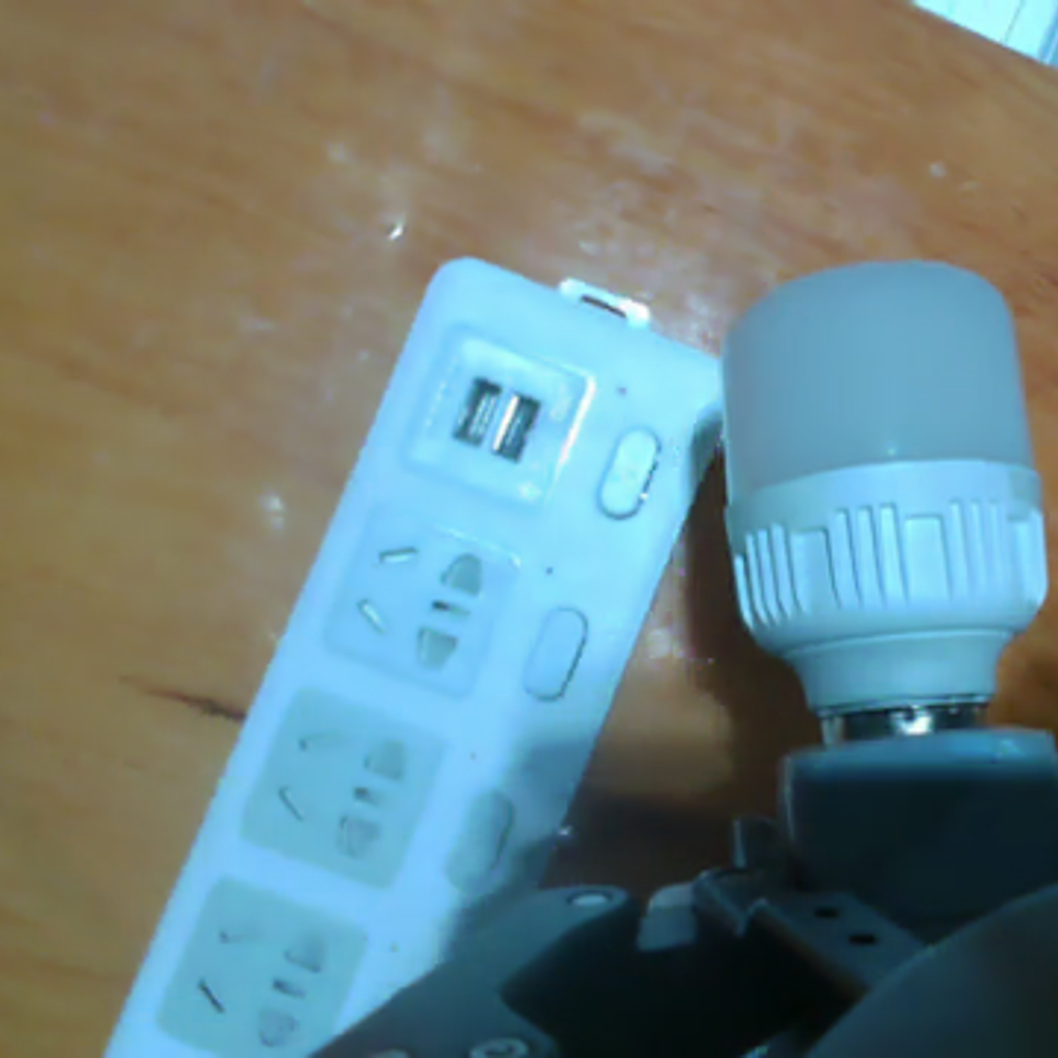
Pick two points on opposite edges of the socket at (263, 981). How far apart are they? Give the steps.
True size ~ 3.4 cm
Endpoints: (186, 951), (339, 1012)
Apparent size = sqrt((339 - 186)**2 + (1012 - 951)**2) = 165 px
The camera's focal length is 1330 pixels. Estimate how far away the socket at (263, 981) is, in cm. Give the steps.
Depth = focal length * true size / apparent size = 1330 * 3.4 / 165 = 27.4 cm
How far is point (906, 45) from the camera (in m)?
0.33
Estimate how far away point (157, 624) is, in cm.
31.0
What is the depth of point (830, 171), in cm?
32.4
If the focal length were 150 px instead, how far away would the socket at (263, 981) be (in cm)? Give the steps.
Depth = focal length * true size / apparent size = 150 * 3.4 / 165 = 3.1 cm
